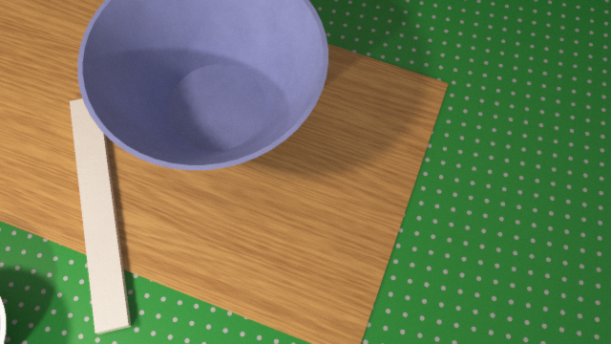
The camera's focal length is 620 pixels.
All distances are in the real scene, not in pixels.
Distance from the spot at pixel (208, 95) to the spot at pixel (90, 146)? About 13 cm.
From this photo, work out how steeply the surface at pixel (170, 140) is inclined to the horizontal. About 60 deg.
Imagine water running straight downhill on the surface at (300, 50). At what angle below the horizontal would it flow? About 60 deg.
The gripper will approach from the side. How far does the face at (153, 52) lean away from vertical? About 30 deg.
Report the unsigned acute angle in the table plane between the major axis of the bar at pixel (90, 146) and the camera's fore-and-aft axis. About 15 deg.
